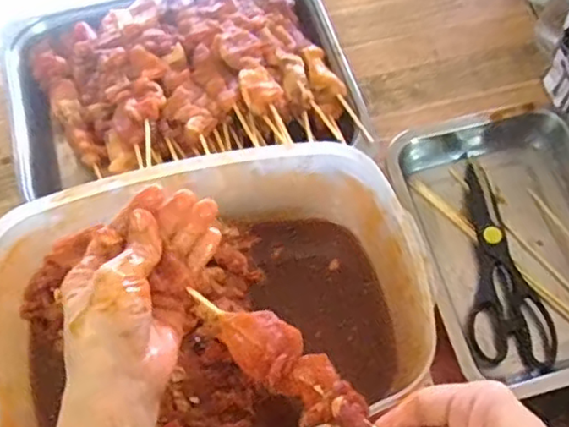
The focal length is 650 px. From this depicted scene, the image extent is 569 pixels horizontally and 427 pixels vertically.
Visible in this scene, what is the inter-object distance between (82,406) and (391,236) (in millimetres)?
254

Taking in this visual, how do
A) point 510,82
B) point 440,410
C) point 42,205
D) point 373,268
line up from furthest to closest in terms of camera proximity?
1. point 510,82
2. point 373,268
3. point 42,205
4. point 440,410

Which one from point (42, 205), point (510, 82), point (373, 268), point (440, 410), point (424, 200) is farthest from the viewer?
point (510, 82)

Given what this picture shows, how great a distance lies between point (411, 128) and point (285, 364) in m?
0.328

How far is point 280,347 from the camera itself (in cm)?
39.5

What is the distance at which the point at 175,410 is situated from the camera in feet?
1.630

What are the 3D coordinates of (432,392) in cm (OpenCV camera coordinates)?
(8.6, 10.4, 37.1)

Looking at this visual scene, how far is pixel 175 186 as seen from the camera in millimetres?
498

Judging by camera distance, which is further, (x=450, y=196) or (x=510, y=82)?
(x=510, y=82)

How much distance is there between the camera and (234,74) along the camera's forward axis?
599 millimetres

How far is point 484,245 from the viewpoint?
1.919 feet

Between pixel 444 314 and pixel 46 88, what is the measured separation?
0.439 metres

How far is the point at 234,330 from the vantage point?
0.401m

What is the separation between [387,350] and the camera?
527mm

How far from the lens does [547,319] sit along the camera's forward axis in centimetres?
55.5

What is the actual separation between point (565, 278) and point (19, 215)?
45.9cm

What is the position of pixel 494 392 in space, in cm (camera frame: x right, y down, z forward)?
(11.5, 9.8, 34.9)

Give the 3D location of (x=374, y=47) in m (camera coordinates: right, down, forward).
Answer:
(0.099, -0.180, 0.706)

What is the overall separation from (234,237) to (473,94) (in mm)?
301

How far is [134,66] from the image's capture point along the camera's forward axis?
60.4 centimetres

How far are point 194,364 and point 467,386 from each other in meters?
0.228

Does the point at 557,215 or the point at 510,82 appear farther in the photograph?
the point at 510,82

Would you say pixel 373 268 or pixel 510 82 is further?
pixel 510 82
